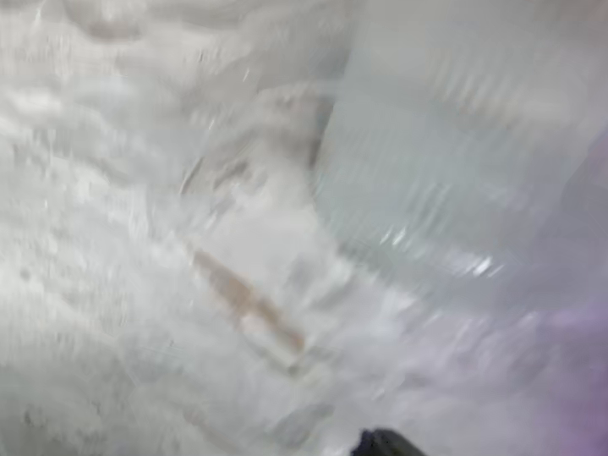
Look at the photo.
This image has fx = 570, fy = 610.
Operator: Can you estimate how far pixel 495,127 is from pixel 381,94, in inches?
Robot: Approximately 1.2 inches
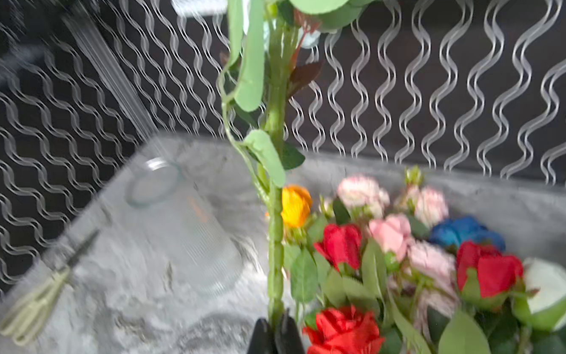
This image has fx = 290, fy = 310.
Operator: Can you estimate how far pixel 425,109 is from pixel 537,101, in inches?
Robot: Approximately 5.3 inches
